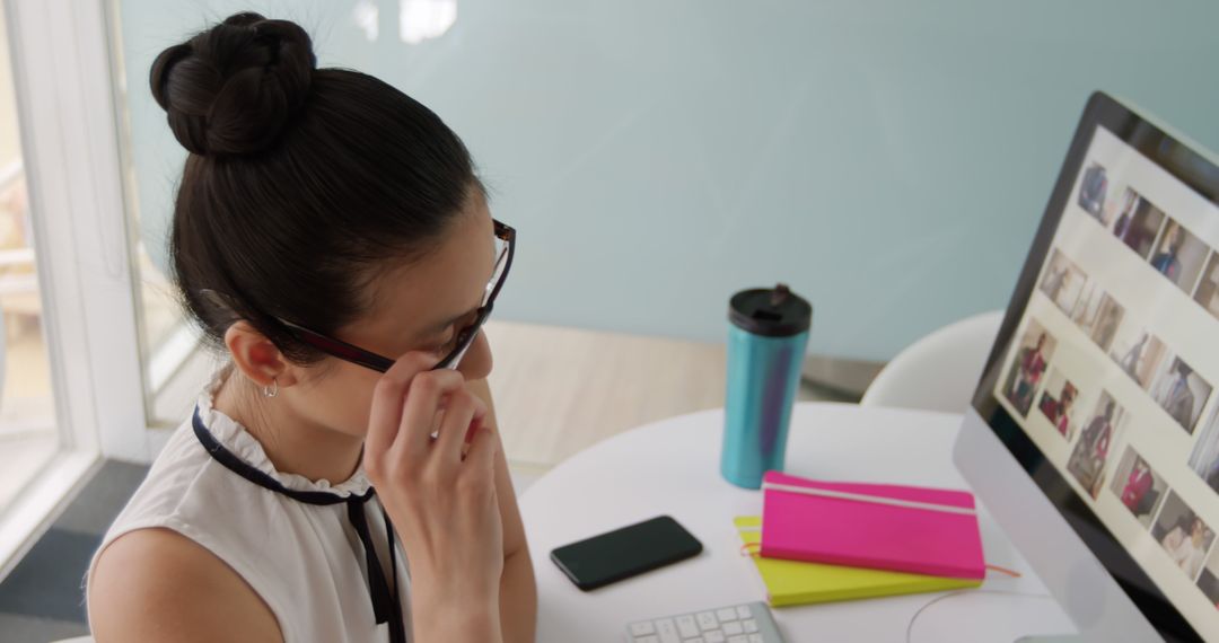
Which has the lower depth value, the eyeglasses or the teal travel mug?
The eyeglasses.
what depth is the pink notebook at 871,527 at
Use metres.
Around 1.6 m.
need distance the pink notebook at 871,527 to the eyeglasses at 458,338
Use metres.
Around 0.4 m.
